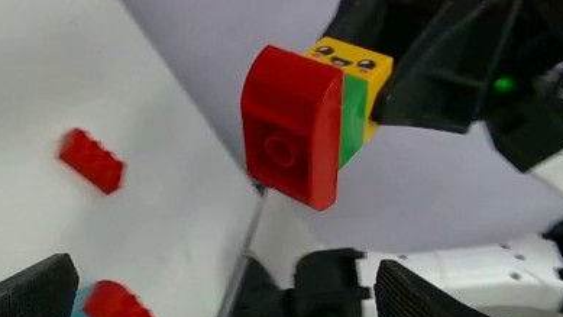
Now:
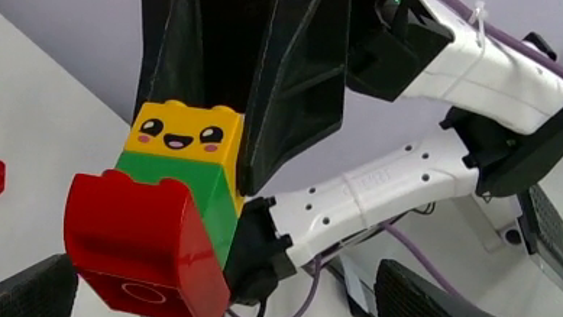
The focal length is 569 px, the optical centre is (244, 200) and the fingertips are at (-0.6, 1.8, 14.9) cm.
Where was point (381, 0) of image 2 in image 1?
[540, 75]
